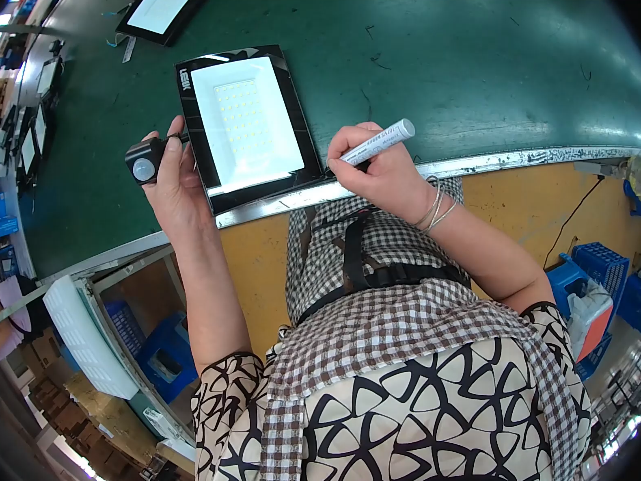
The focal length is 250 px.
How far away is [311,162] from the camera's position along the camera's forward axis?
0.28m

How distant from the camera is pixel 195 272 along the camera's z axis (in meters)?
0.24

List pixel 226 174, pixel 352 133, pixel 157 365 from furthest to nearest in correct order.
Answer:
1. pixel 157 365
2. pixel 226 174
3. pixel 352 133

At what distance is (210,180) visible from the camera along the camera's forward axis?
0.23m

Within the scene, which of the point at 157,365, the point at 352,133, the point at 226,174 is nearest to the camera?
the point at 352,133

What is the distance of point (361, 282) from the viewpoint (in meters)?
0.28

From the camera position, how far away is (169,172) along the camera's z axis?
7.68 inches

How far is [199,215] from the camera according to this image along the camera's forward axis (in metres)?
0.23

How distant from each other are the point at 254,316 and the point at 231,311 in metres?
1.13

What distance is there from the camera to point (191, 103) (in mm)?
205

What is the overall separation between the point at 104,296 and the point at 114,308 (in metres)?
0.14

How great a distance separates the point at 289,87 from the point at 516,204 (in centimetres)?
126.6

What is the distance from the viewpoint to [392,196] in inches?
8.86

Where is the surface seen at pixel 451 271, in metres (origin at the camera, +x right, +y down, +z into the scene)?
(0.170, 0.040, 0.290)

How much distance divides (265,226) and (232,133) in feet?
3.00

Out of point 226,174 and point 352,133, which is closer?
point 352,133

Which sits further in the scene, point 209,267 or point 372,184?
point 209,267

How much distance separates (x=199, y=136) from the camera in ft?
0.71

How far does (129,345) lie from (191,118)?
6.911ft

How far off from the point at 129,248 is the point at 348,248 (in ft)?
1.31

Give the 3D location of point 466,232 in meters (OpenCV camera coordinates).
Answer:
(0.158, -0.008, 0.236)

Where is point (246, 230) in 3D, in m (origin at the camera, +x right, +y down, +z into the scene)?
(-0.357, -0.048, 1.167)
